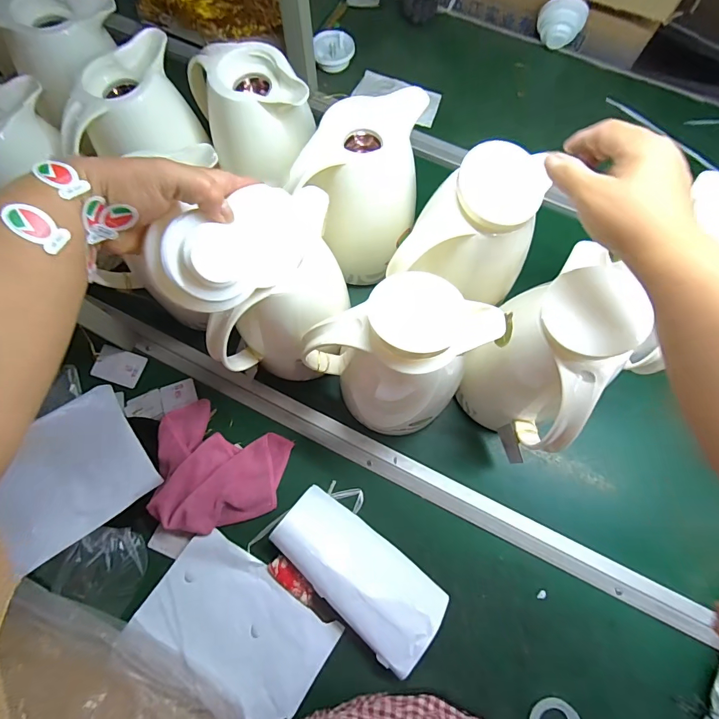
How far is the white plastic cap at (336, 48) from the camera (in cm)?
77.3
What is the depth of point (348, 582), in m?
0.48
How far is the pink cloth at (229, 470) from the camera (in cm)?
53.3
